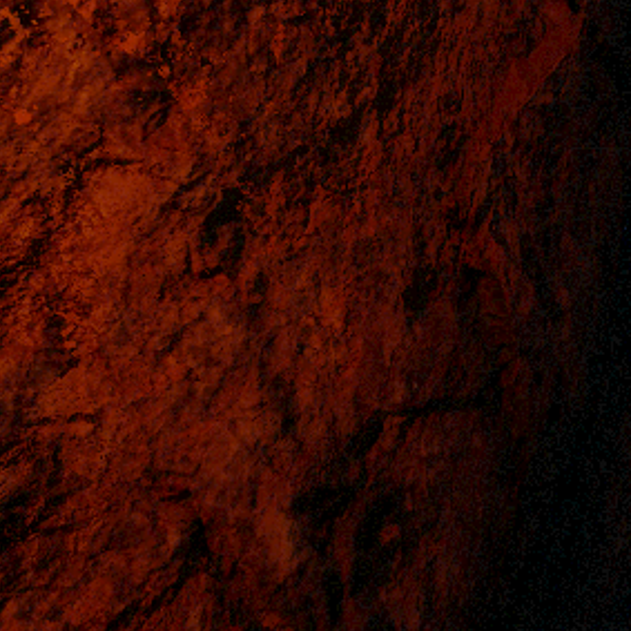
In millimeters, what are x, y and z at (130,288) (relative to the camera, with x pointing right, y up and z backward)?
(-328, 61, -1442)

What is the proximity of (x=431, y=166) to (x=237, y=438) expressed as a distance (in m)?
0.82

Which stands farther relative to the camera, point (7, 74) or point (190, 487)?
point (190, 487)

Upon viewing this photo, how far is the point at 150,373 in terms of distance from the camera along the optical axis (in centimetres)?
143

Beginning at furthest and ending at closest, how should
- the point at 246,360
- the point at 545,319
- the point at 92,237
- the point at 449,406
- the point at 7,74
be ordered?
the point at 545,319 > the point at 449,406 > the point at 246,360 > the point at 92,237 > the point at 7,74

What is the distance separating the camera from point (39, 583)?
1295 mm

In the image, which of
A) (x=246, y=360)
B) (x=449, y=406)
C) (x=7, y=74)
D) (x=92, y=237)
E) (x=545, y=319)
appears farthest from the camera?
(x=545, y=319)

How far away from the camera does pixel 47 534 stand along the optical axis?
1317mm

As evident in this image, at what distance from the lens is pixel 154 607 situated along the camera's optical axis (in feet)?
4.51

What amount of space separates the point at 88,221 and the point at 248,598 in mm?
759

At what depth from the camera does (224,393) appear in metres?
1.49

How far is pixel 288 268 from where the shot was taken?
1.57 metres

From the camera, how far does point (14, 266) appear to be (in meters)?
1.35

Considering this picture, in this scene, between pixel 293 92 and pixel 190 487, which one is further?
pixel 293 92

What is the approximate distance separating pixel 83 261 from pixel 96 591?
0.55 meters

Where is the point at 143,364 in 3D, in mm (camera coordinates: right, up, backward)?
(-295, -78, -1427)

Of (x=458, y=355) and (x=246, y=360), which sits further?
(x=458, y=355)

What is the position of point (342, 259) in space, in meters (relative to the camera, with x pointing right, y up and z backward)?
(0.07, 0.13, -1.64)

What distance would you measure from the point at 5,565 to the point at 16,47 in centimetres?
83

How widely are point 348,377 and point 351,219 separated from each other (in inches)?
14.0

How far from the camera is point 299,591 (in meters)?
1.54

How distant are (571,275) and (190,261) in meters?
1.25

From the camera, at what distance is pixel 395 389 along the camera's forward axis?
170 centimetres
